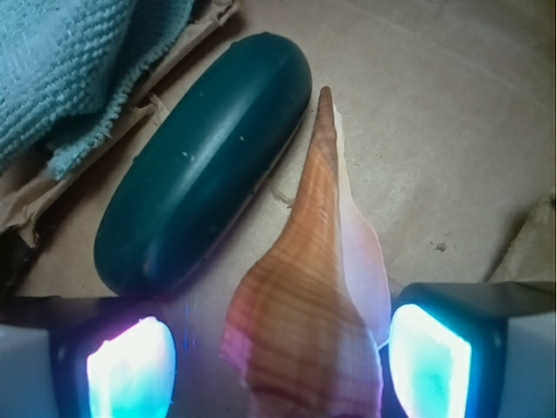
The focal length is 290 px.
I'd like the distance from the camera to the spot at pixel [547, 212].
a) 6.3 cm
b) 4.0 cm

a

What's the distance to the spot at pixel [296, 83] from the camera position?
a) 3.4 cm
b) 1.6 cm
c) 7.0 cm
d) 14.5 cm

c

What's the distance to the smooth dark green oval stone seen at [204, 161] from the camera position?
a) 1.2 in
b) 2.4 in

b

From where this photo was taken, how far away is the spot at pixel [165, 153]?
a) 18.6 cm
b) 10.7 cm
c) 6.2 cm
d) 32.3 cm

c

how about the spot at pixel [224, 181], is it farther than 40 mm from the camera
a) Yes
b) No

a

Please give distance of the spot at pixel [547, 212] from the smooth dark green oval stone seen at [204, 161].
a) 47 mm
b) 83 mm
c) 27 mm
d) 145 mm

b

